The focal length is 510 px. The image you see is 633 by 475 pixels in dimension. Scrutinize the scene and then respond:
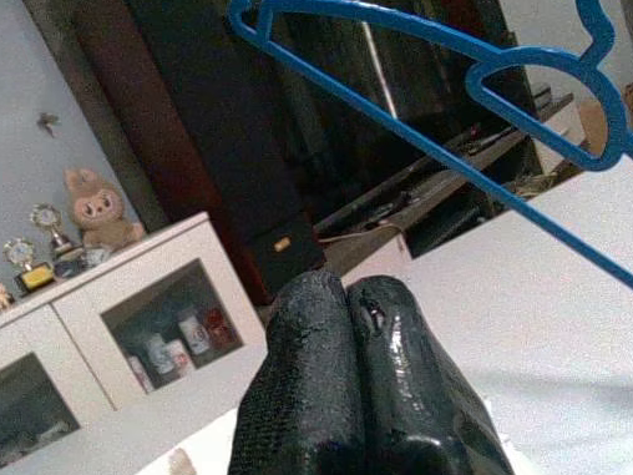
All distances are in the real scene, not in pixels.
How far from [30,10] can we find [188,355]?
0.93 meters

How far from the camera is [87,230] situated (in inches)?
47.14

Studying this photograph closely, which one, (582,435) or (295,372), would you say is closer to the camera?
(295,372)

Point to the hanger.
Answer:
[500, 112]

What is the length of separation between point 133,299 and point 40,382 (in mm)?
212

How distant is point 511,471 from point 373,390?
2.1 cm

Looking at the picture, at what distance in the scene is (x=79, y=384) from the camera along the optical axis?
87.6 cm

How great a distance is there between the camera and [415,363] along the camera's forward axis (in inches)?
2.68

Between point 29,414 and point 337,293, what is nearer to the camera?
point 337,293

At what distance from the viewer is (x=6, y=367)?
82.1cm

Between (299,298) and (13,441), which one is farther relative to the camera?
(13,441)

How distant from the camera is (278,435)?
0.195ft

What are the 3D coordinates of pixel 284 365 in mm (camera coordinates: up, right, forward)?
(-17, -4, 68)

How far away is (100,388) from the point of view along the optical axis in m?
0.90

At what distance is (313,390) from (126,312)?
974 millimetres

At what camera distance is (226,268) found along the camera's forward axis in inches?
42.81

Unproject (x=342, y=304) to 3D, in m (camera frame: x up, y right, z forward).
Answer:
(-0.011, 0.004, 0.084)

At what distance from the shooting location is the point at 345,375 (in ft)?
0.22
